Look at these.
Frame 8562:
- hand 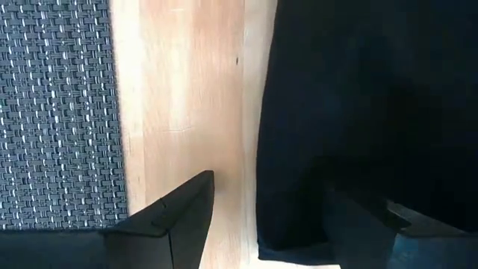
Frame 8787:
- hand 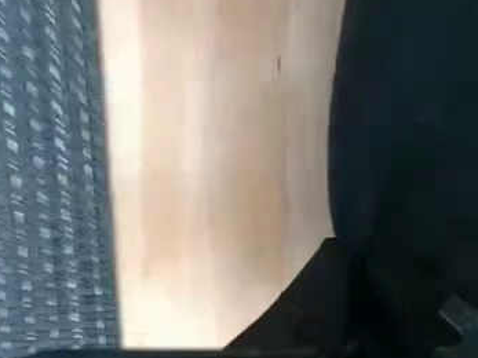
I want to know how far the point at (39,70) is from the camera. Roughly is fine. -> 14 centimeters
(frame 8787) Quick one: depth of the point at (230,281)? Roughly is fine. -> 14 centimeters
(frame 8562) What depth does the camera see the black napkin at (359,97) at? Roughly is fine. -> 10 centimeters
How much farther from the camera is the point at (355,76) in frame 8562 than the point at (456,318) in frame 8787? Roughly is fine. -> 4 centimeters
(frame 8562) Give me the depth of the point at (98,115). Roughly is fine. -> 10 centimeters
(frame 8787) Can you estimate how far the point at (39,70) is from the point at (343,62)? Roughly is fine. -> 9 centimeters
